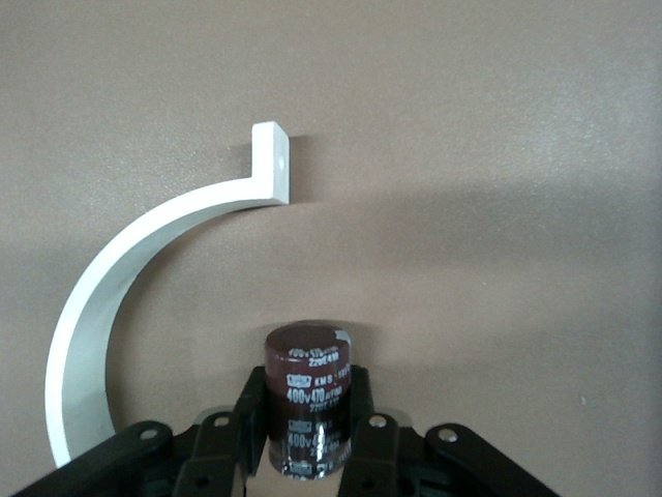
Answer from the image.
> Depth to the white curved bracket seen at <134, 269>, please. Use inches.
6.0 inches
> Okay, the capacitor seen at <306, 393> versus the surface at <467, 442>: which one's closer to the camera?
the surface at <467, 442>
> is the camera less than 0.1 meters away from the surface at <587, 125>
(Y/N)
N
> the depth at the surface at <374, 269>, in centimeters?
15.5 centimeters
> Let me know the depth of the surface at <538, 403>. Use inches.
6.2 inches
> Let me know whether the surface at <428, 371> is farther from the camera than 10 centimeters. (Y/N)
Y
